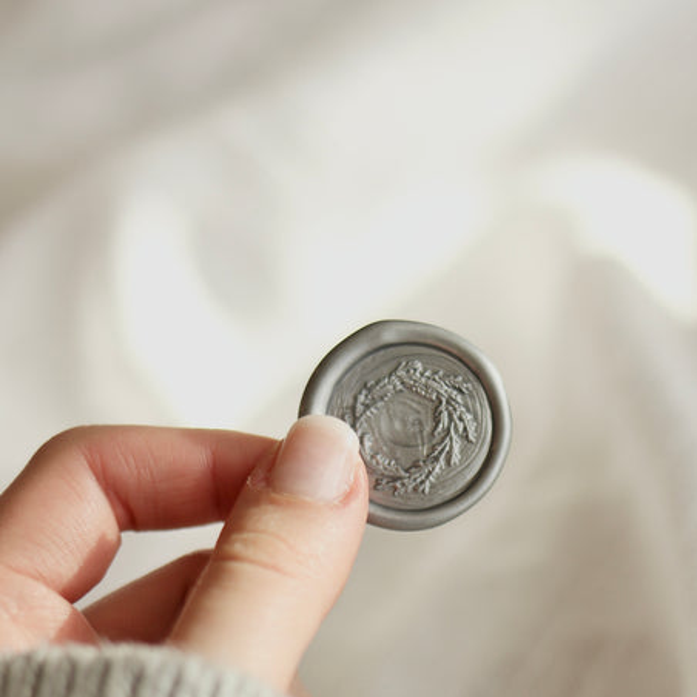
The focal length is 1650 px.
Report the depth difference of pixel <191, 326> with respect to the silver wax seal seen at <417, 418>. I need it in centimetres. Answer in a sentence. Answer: Relative to the silver wax seal seen at <417, 418>, pixel <191, 326> is further back by 3.9 centimeters.
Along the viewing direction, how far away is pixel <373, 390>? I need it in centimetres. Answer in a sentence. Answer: By my estimate, pixel <373, 390> is 22.4 centimeters from the camera.
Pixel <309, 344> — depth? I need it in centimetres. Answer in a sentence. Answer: The distance between the lens and pixel <309, 344> is 26.6 centimeters.
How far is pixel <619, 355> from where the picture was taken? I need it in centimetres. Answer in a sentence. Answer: Pixel <619, 355> lies at roughly 25.4 centimeters from the camera.
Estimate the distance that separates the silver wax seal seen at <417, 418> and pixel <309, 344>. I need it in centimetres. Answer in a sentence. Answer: The silver wax seal seen at <417, 418> and pixel <309, 344> sit about 4.7 centimeters from each other.
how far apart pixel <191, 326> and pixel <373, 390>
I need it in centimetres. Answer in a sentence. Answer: Measured in 3D, the distance from pixel <191, 326> to pixel <373, 390> is 5.0 centimeters.
